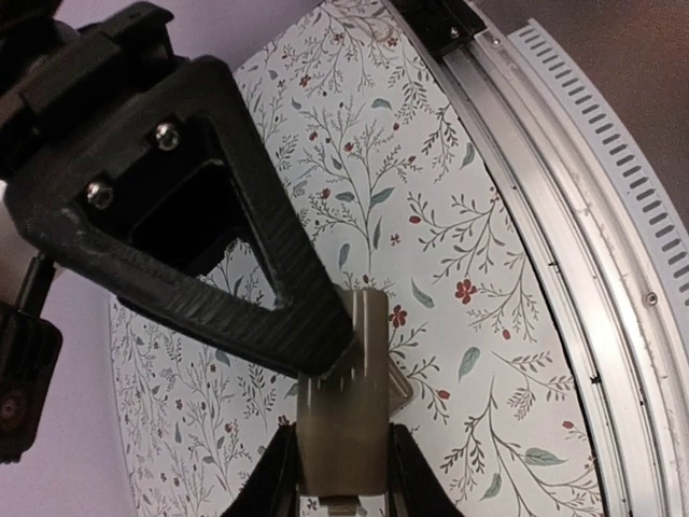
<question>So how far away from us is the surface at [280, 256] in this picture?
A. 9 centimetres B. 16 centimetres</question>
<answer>A.</answer>
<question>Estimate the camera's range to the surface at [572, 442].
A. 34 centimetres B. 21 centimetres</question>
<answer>B.</answer>
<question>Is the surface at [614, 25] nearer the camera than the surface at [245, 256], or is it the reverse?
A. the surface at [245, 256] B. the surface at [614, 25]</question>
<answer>B.</answer>
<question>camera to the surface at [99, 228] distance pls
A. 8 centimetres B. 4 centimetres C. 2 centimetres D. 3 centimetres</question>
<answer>A.</answer>
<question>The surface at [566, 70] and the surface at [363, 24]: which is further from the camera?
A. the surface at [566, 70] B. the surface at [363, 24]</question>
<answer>B.</answer>
